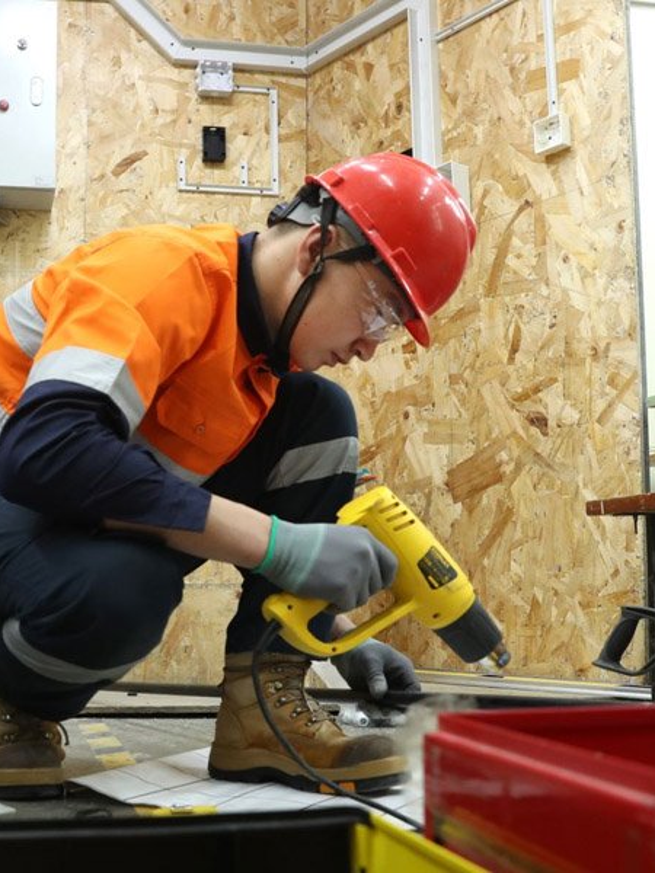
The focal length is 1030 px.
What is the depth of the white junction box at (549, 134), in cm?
341.6
